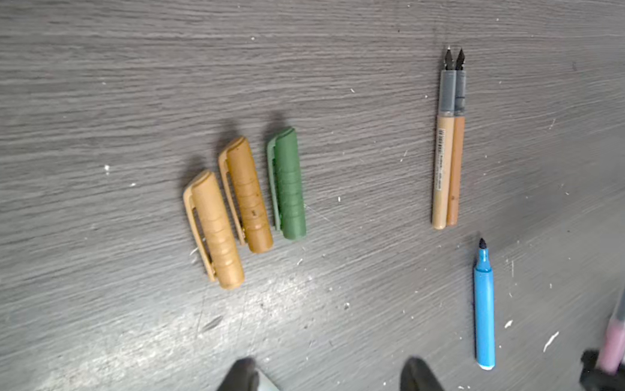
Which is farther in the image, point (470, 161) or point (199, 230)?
point (470, 161)

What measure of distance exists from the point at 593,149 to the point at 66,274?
505 millimetres

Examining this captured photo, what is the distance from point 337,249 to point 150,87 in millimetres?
144

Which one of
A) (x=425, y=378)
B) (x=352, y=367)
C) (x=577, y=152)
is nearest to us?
(x=425, y=378)

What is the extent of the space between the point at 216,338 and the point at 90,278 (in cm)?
7.3

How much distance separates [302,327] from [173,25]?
179 millimetres

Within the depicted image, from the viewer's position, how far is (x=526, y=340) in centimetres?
44.2

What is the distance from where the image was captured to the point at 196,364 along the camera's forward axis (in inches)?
8.86

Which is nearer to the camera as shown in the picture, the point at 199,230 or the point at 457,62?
the point at 199,230

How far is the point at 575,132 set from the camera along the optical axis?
41.2 centimetres

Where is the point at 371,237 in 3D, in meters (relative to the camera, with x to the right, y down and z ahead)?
(0.041, 0.025, 0.276)

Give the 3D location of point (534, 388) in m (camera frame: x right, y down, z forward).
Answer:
(0.257, 0.205, 0.479)

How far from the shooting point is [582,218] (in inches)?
18.23

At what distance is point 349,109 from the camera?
0.241 metres

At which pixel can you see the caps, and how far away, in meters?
[246,197], 0.204 meters

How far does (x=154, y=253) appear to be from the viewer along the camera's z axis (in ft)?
0.649

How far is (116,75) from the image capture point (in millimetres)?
170

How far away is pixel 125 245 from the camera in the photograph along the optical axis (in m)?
0.190
